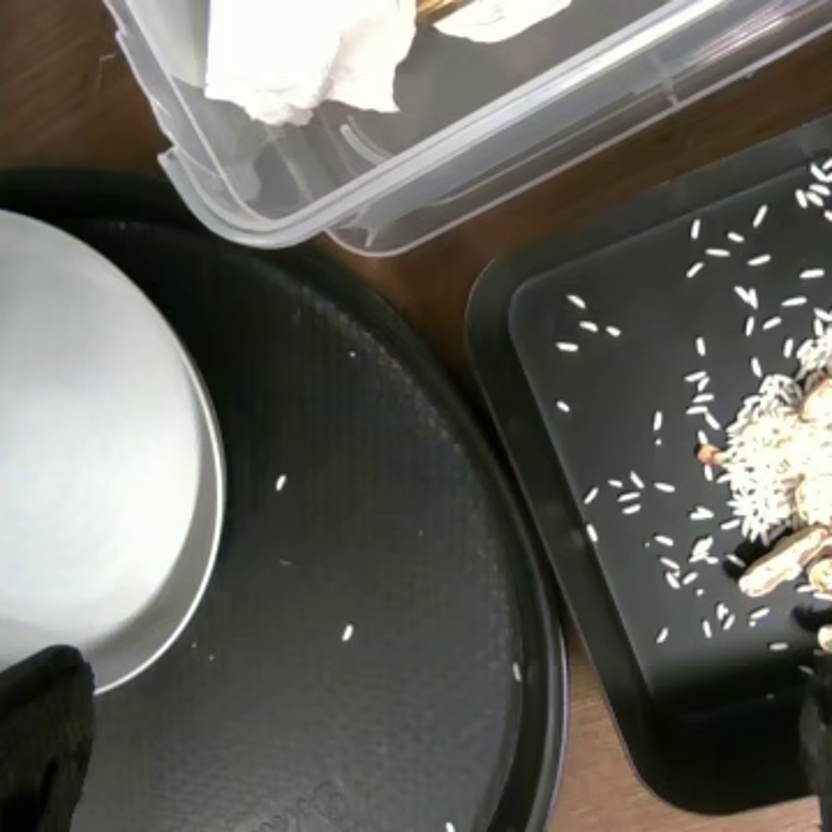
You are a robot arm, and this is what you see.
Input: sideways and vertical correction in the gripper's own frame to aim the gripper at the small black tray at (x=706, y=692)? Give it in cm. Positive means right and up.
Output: (9.2, -12.8)
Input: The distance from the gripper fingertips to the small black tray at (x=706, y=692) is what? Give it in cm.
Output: 20.3
